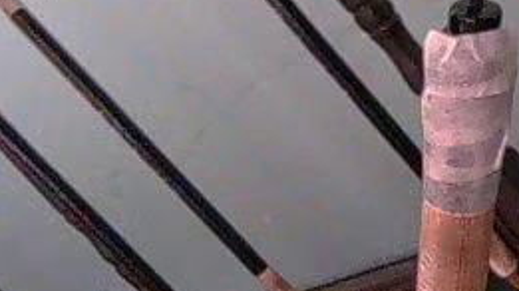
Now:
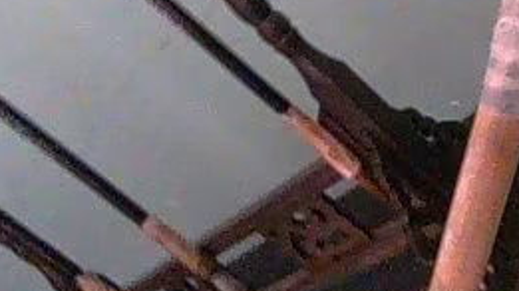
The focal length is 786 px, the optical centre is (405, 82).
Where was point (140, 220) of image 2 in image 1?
[255, 268]
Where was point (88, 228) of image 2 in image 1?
[178, 228]
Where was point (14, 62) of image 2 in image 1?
[133, 58]
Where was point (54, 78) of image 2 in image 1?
[170, 80]
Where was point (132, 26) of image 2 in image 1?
[257, 42]
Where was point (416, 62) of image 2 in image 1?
out of view
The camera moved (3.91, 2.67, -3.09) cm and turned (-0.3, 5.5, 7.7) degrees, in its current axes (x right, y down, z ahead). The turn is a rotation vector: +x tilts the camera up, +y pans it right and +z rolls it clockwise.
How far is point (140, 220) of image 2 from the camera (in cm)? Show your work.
Same point in image 1: (255, 268)
Lens distortion: small
Without the rotation = (255, 268) rotated by (0.3, -5.5, -7.7) degrees = (202, 292)
Shift in y = 292 − 220 = 72 px
Pixels from centre = 292 − 82 = 210 px
Depth = (focal length × move down − pixels from centre × move ahead) / shift = (786 × 2.67 − 210 × (-3.09)) / 72 = (2098.62 − (-648.9)) / 72 = 2747.52 / 72 = 38.2 cm
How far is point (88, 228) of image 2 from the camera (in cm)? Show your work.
Same point in image 1: (178, 228)
Lens distortion: small
Without the rotation = (178, 228) rotated by (0.3, -5.5, -7.7) degrees = (117, 264)
Shift in y = 264 − 228 = 36 px
Pixels from centre = 264 − 82 = 182 px
Depth = (focal length × move down − pixels from centre × move ahead) / shift = (786 × 2.67 − 182 × (-3.09)) / 36 = (2098.62 − (-562.38)) / 36 = 2661 / 36 = 73.9 cm
